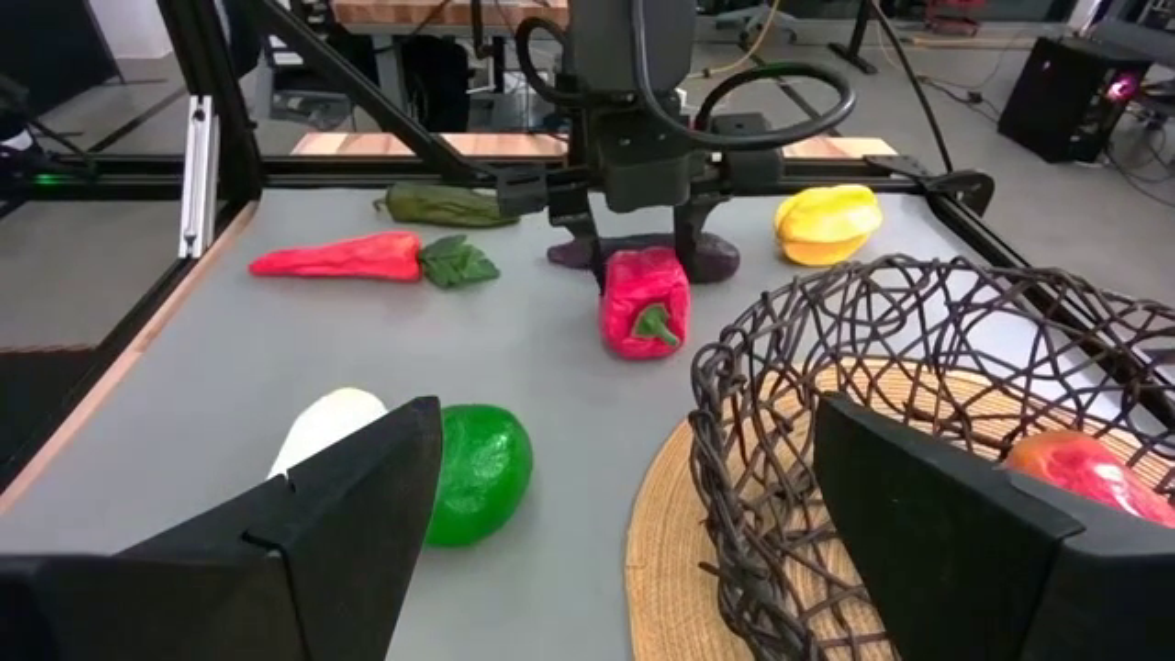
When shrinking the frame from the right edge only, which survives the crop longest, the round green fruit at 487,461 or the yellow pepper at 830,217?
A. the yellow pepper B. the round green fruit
B. the round green fruit
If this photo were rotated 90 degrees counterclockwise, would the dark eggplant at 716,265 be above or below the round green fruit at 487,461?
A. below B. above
B. above
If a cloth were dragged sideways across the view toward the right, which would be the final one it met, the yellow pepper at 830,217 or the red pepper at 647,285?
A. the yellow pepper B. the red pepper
A. the yellow pepper
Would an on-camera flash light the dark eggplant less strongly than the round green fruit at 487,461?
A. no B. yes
B. yes
